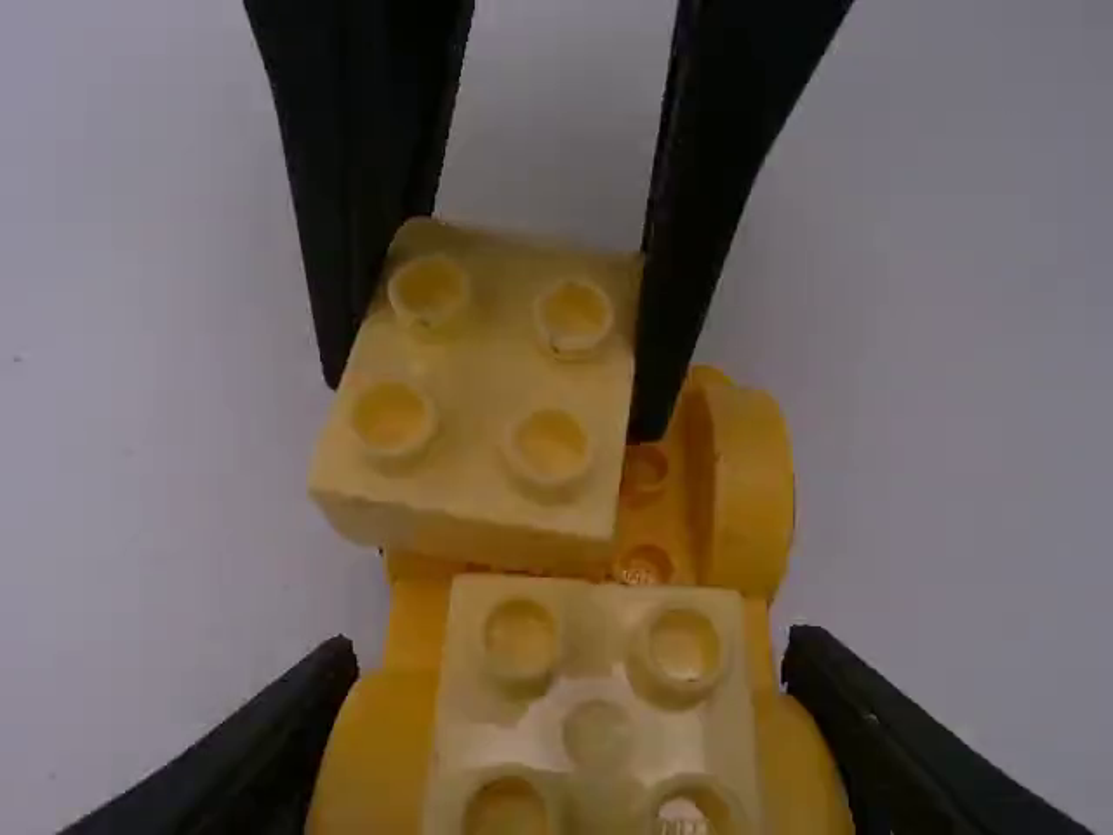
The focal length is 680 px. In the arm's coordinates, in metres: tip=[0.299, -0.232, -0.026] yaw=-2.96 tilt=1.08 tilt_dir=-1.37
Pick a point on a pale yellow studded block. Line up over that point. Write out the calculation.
Pale yellow studded block: pixel (595, 736)
Where the gripper would land: (574, 670)
Offset right in the picture ~ 0.003 m
Offset up in the picture ~ -0.014 m
Picture right, in the arm's axes = (cos(yaw), sin(yaw)) = (cos(-2.96), sin(-2.96)) = (-0.984, -0.181)
Picture up, in the arm's axes = (-sin(yaw), cos(yaw)) = (0.181, -0.984)
Move = offset right * picture right + offset up * picture up = 0.003 * (-0.984, -0.181) + (-0.014) * (0.181, -0.984) = (-0.005, 0.013) m
New position = tip + move = (0.299, -0.232) + (-0.005, 0.013) = (0.294, -0.219) m
Length of the move = sqrt((-0.005)**2 + 0.013**2) = 0.014 m
Lined up before the move (within 0.02 m)? 0.014 < 0.02, so yes
